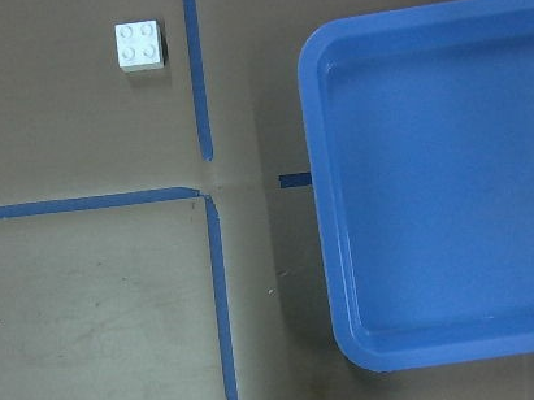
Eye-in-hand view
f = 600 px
> If the matching white studded plastic brick at <138, 38> swapped spots with whatever lies at the centre of the frame, would the centre item head left or right?
left
> Which side border of the image, right or left, has more space between it and the matching white studded plastic brick at <138, 38>?
right
> To put the shallow blue plastic tray at <473, 125> at the image centre by turning the camera, should the camera turn right or left?
right
> Is a right pan the correct fix for the shallow blue plastic tray at <473, 125> being off-centre?
yes
